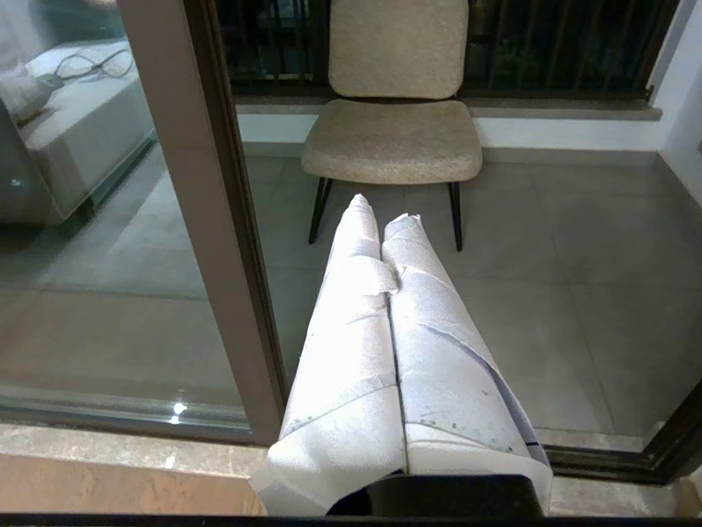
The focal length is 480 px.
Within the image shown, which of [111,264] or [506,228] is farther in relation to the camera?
[506,228]

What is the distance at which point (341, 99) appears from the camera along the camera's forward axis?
6.953 ft

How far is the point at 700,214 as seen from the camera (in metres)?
1.894

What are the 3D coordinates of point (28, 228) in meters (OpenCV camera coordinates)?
(-0.564, -0.060, 0.802)

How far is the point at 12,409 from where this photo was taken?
125.6 cm

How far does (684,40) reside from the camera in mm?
1973

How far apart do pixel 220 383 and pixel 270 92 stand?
1.743m

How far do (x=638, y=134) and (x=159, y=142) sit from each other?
2.277 m

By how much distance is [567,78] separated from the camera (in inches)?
86.70

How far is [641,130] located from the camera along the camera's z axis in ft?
7.219

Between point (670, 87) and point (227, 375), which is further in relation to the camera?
point (670, 87)

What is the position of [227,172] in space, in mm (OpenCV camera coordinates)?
(-183, -134, 699)

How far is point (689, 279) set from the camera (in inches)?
67.21

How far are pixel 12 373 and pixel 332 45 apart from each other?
1.642m

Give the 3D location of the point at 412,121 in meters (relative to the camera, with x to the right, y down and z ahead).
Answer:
(0.244, -0.566, 1.903)

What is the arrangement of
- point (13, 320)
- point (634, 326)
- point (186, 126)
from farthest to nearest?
point (634, 326)
point (13, 320)
point (186, 126)

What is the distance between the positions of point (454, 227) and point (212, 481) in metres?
1.264

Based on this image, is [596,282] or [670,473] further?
[596,282]

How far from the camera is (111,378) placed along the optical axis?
112.8cm

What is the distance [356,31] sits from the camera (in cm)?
192.6

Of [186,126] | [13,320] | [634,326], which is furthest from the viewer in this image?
[634,326]

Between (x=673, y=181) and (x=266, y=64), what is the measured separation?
196.6 centimetres

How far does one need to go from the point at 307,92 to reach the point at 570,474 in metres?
1.977
